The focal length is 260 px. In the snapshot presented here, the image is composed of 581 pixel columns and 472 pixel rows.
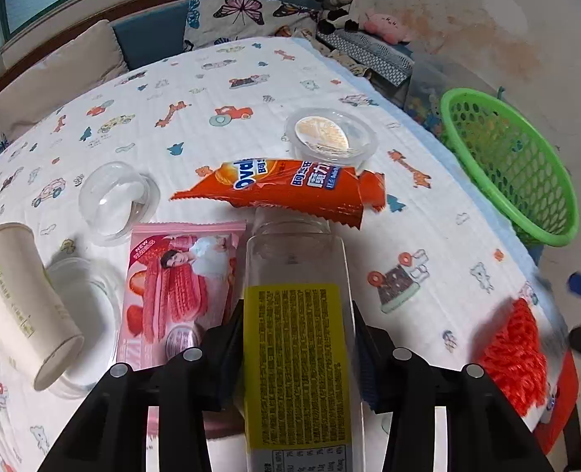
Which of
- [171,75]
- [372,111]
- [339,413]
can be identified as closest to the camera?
[339,413]

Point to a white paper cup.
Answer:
(16, 301)

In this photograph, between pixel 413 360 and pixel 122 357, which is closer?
pixel 413 360

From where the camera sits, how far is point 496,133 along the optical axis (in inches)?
12.45

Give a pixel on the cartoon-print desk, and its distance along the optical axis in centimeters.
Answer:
(220, 84), 27.3 centimeters

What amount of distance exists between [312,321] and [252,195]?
58mm

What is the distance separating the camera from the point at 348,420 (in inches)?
2.67

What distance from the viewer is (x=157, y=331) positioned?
0.102 meters

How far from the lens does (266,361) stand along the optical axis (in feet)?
0.258

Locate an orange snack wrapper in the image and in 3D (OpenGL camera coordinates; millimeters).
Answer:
[282,188], at (-3, 20, -110)

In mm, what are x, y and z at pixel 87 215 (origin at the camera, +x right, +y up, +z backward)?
(-149, 16, -144)

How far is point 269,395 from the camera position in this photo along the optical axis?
7.3 cm

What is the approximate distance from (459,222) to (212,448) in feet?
0.812

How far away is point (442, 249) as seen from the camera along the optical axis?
0.571 feet

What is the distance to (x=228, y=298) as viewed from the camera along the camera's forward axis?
125 millimetres

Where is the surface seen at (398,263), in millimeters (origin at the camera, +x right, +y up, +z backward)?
(75, -19, -166)

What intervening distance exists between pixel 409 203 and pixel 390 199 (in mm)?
17

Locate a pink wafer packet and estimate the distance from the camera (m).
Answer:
[178, 280], 0.118 m

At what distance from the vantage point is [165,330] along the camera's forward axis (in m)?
0.102

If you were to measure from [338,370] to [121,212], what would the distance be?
0.167 metres

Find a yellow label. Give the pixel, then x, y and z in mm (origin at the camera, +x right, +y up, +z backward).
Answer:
[296,334], at (2, -34, -84)

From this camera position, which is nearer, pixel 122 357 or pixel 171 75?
pixel 122 357
